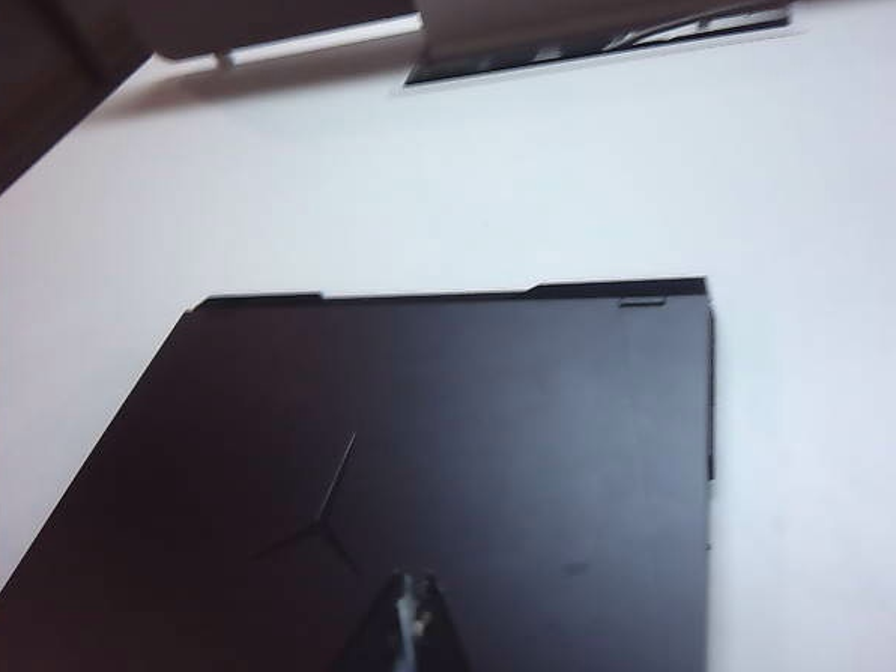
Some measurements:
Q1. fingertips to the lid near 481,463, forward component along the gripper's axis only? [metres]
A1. Around 0.184 m to go.

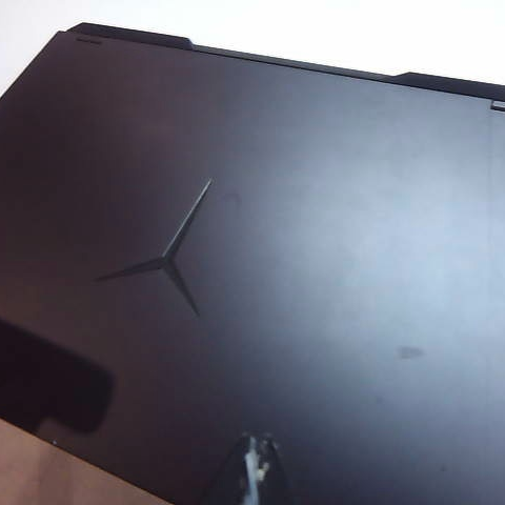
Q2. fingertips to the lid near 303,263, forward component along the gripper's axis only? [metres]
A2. Around 0.135 m to go.

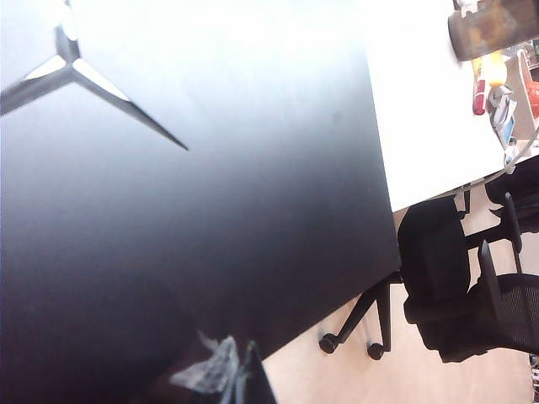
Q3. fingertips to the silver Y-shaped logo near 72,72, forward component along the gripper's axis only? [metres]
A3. Around 0.038 m to go.

